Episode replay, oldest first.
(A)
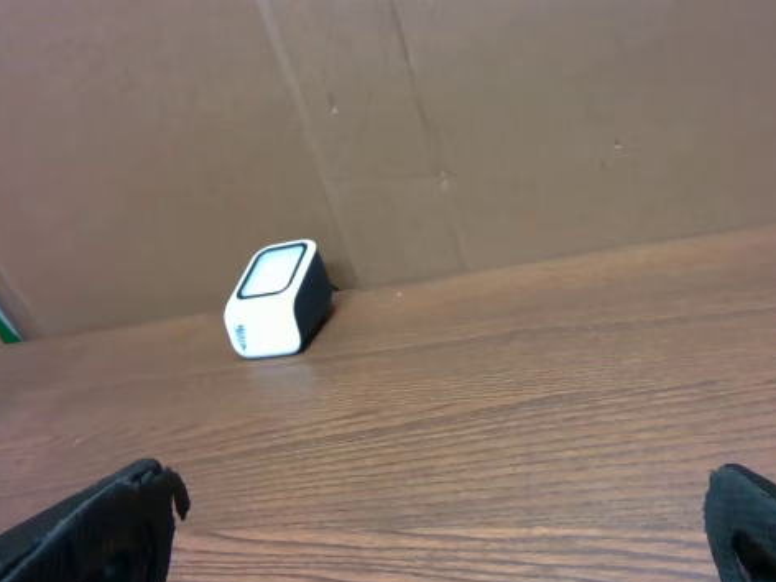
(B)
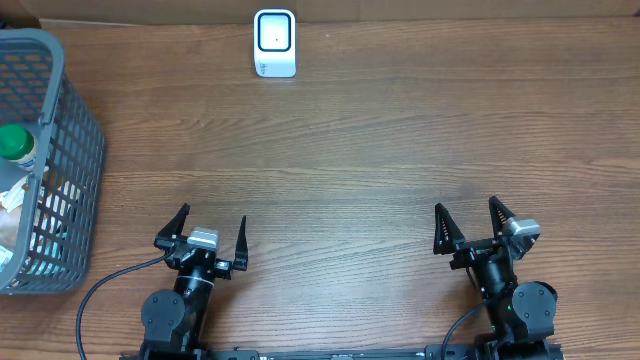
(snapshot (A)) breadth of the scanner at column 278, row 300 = 12.9 centimetres
